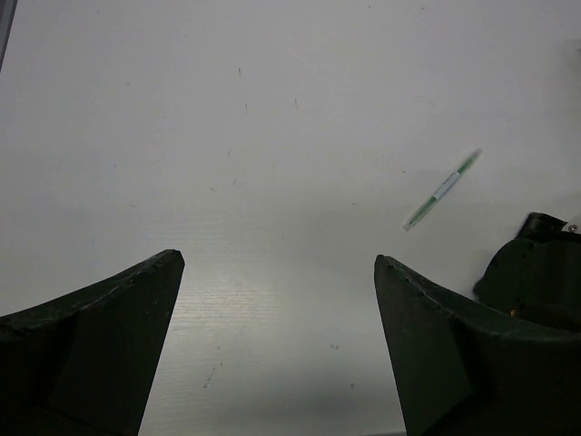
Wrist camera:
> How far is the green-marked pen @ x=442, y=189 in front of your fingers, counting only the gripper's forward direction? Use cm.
The green-marked pen @ x=442, y=189 is 22 centimetres ahead.
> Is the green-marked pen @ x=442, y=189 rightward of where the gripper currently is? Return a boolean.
True
